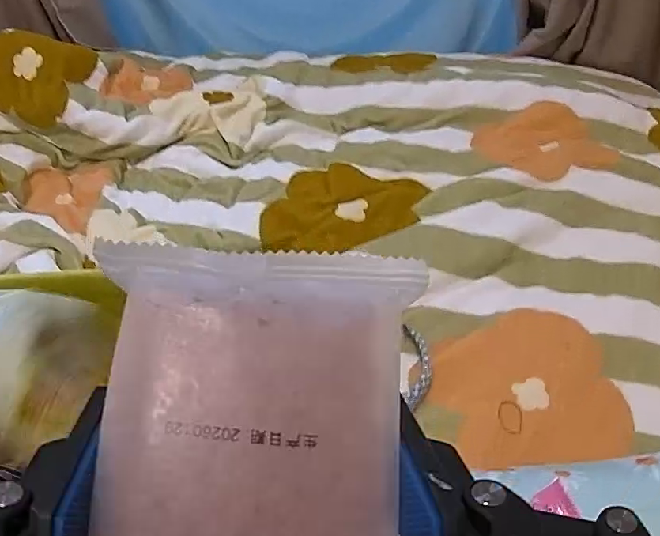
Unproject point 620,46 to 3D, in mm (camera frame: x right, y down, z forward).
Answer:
(802, -573, 1022)

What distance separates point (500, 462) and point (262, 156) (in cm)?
64.5

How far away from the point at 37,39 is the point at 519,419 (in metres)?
1.15

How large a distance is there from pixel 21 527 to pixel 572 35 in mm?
1331

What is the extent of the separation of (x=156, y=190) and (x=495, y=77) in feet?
2.34

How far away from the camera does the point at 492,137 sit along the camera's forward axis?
83.4 cm

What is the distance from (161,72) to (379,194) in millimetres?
641

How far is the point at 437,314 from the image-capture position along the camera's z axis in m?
0.61

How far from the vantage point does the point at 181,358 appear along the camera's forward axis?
96 mm

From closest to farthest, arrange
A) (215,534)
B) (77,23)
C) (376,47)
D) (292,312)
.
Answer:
(215,534) < (292,312) < (77,23) < (376,47)

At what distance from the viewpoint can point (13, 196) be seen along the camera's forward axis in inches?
31.63

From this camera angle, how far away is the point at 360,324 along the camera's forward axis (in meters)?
0.11

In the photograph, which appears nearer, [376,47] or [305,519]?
[305,519]

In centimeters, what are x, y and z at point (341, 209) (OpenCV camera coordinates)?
(1.8, -8.8, 74.2)

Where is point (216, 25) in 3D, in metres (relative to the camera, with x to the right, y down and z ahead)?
(-0.311, -0.721, 1.283)

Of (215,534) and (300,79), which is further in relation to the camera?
(300,79)

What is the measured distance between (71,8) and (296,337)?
1385 millimetres

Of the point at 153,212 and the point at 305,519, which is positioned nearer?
the point at 305,519

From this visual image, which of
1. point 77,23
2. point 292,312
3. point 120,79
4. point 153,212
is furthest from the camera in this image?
point 77,23

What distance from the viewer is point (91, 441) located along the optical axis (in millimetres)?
85

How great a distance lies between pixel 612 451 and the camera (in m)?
0.46

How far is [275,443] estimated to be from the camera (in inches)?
3.57

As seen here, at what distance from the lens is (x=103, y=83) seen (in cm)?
91.7
